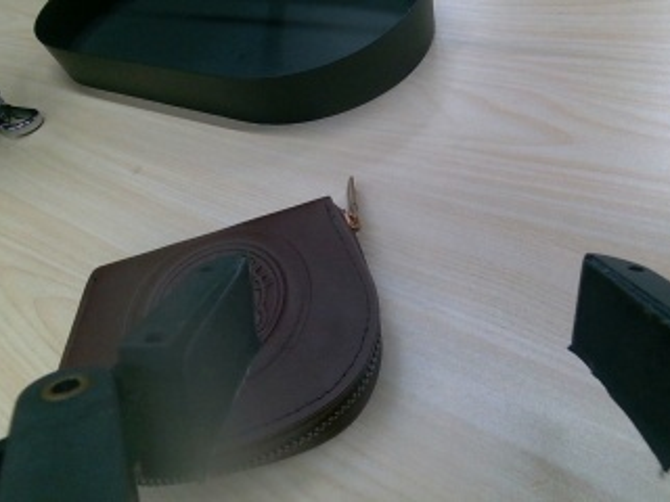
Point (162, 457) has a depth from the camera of 7.1 centimeters.
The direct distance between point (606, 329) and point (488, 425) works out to 6.9 centimeters.
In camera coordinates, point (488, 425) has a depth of 13.8 centimeters.
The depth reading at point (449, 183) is 19.7 centimeters.
